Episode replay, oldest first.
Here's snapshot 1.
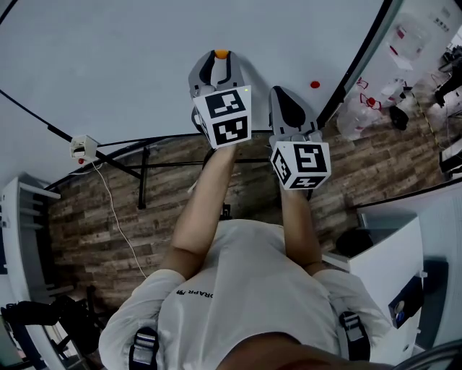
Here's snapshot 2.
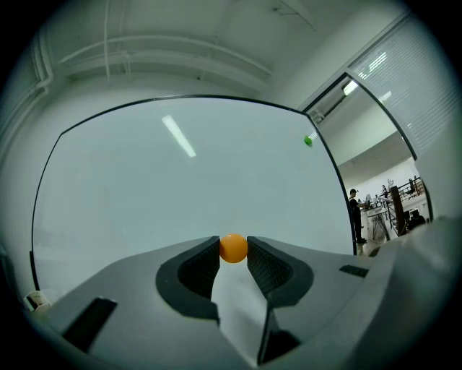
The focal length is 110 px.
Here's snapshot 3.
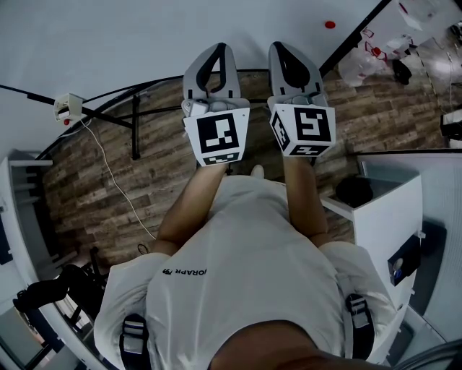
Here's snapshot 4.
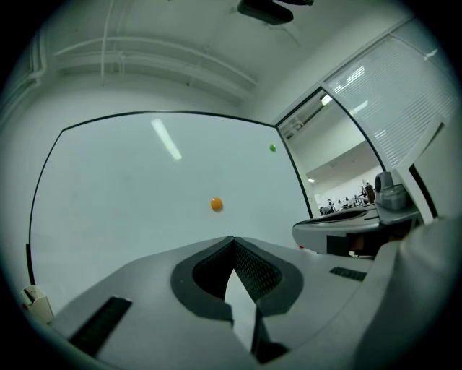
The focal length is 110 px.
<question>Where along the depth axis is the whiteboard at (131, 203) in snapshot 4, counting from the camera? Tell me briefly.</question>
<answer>Roughly 20.6cm from the viewpoint.</answer>
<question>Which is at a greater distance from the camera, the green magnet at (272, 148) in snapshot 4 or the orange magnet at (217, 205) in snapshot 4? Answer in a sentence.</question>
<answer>That's the green magnet.</answer>
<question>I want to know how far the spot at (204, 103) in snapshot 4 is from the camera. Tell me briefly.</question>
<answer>Looks like 151.0cm.</answer>
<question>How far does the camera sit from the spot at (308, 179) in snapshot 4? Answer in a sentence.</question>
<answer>The spot at (308, 179) in snapshot 4 sits about 277.0cm away.</answer>
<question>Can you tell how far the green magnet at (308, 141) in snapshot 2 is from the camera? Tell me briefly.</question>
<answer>Estimated at 27.1cm.</answer>
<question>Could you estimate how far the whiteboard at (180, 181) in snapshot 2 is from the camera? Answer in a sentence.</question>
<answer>It's about 17.5cm away.</answer>
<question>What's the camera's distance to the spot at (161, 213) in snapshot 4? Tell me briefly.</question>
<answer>22.5cm from the camera.</answer>
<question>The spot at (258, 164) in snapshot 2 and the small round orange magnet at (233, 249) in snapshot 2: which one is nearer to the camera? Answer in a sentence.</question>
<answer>The closer one is the small round orange magnet at (233, 249) in snapshot 2.</answer>
